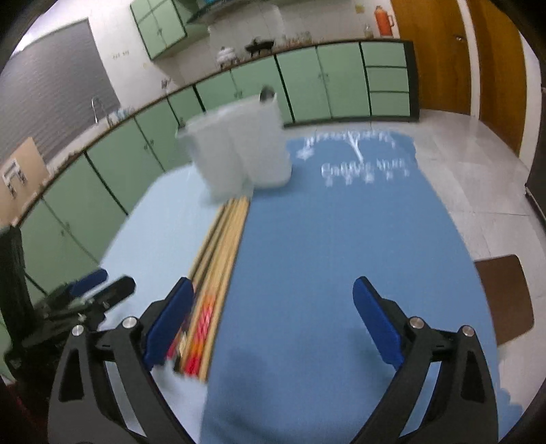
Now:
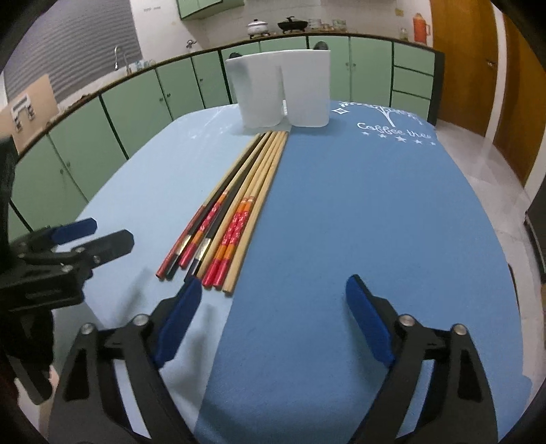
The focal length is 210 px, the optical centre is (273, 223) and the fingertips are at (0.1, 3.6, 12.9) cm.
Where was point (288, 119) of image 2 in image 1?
[251, 179]
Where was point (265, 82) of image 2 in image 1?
[219, 157]
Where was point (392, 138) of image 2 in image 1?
[360, 181]
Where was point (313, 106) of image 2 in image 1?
[272, 163]
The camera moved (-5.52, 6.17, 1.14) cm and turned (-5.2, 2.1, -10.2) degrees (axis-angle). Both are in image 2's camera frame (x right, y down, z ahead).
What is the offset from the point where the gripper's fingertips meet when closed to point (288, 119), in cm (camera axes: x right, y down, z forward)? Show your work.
Match in image 1: (251, 179)
Lens distortion: too large to triangulate
Depth by eye ~ 30.2 cm
Right of the camera ~ 2.4 cm
Down from the camera ~ -16.4 cm
From the fingertips = (right, down, depth) - fingertips = (2.4, -16.4, 30.2) - (0.1, 3.6, 12.9) = (2.3, -20.0, 17.3) cm
If I closed now, would that point be between the fingertips? no
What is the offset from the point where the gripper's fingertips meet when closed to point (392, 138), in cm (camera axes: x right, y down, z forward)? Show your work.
Match in image 1: (360, 181)
Lens distortion: too large to triangulate
Depth by eye ~ 25.0 cm
Right of the camera ~ 17.2 cm
Down from the camera ~ -12.2 cm
From the fingertips = (right, down, depth) - fingertips = (17.2, -12.2, 25.0) - (0.1, 3.6, 12.9) = (17.1, -15.8, 12.1) cm
If I closed now, would that point be between the fingertips? no
